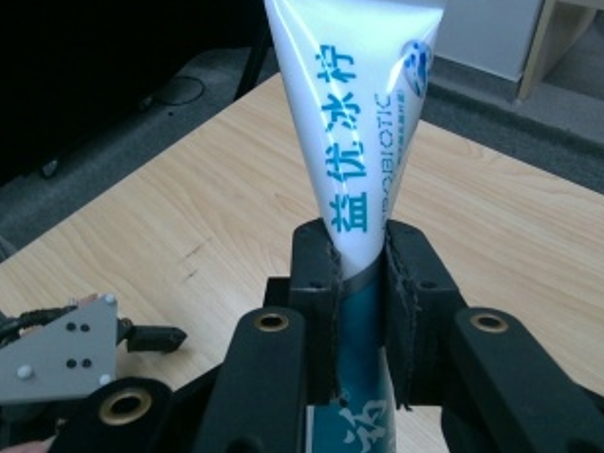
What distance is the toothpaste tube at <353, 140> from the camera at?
86mm
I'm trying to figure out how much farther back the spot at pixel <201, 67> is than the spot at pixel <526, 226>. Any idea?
1424mm
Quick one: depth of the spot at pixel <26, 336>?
217mm
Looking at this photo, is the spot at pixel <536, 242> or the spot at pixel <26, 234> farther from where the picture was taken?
the spot at pixel <26, 234>
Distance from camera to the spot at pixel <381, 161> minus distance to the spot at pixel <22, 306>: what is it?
-311mm
